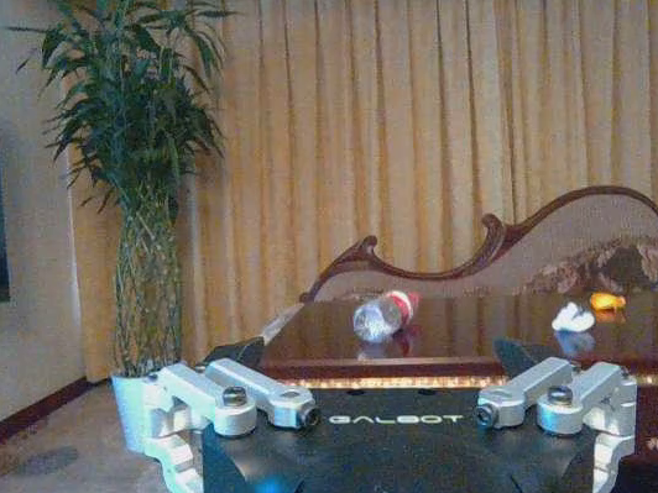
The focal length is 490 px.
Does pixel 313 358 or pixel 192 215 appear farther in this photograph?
pixel 192 215

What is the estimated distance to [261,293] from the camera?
9.621 ft

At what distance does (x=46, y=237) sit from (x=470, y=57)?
2.580 metres

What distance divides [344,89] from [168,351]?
1688mm

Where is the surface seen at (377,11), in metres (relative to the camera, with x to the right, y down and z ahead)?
(0.280, -1.342, 2.722)

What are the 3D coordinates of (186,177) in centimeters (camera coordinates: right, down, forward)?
(-82.3, -40.3, 285.4)

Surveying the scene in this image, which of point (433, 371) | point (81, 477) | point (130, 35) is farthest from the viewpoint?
point (130, 35)

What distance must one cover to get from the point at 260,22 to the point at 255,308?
1674 mm

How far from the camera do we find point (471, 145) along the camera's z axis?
2.677m

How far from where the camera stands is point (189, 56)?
2.860 metres

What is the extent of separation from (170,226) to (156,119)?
0.494 metres

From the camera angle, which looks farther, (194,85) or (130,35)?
(194,85)

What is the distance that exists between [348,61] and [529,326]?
2.311 m

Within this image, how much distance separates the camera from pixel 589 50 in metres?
2.610

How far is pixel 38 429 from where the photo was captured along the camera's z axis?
255.5 centimetres

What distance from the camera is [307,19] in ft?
9.106

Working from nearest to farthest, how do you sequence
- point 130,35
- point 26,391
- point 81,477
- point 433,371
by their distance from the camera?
point 433,371 < point 81,477 < point 130,35 < point 26,391

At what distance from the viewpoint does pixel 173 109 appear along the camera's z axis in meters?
2.027

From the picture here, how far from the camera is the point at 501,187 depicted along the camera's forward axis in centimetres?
265.0

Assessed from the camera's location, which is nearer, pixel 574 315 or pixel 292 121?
pixel 574 315

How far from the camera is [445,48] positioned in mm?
2673

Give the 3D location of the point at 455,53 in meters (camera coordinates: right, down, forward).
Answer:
(0.713, -1.086, 2.665)

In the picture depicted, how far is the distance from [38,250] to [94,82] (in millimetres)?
1109
